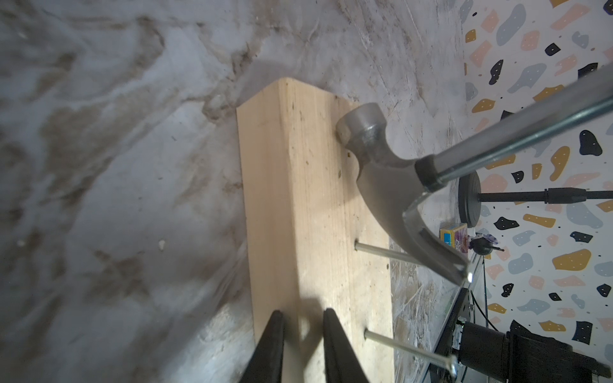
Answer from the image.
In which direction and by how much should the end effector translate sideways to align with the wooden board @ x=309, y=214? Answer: 0.3 centimetres to the right.
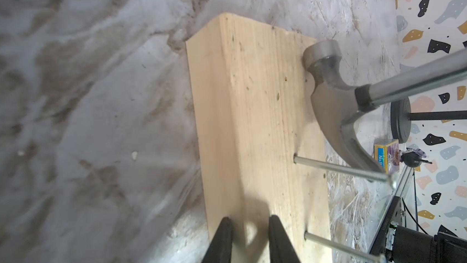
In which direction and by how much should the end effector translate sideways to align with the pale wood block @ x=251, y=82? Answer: 0.1 centimetres to the right.
